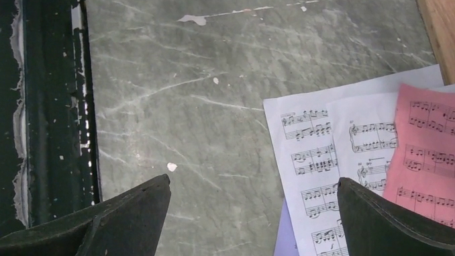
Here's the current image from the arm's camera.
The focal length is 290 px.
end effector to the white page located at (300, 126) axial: 14.2 centimetres
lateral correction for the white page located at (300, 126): Right
